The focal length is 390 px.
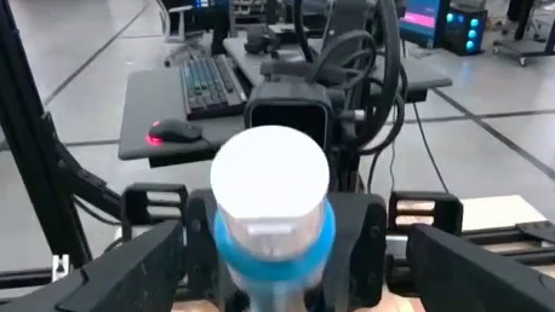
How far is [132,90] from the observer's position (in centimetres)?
113.7

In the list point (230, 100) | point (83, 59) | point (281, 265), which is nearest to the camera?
point (281, 265)

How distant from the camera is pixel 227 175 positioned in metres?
0.092

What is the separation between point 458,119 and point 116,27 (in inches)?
171.54

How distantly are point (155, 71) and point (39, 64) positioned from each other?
12.221 feet

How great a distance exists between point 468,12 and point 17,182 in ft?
15.030

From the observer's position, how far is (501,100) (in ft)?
11.130

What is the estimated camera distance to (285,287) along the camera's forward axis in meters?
0.105

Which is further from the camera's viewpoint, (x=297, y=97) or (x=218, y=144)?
(x=218, y=144)

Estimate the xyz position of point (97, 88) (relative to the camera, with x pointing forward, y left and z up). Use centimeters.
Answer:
(363.6, 168.6, 62.9)

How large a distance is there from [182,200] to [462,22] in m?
5.046

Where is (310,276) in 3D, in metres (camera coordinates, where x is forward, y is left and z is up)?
(0.106, -0.009, -0.033)

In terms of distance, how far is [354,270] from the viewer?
199 millimetres

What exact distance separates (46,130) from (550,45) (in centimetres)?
504.0

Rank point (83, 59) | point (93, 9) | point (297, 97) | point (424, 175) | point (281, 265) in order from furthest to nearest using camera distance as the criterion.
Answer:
point (93, 9) → point (83, 59) → point (424, 175) → point (297, 97) → point (281, 265)

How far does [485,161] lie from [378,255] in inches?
105.22

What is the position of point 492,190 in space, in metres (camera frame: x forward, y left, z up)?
(2.270, -1.216, -0.197)

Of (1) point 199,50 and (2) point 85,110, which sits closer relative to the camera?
(2) point 85,110

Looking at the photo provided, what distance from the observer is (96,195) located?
462 millimetres

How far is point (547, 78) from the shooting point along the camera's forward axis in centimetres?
385.0

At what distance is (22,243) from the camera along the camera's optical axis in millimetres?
1873

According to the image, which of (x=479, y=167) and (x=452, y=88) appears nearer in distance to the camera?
(x=479, y=167)

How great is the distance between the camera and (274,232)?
0.282ft
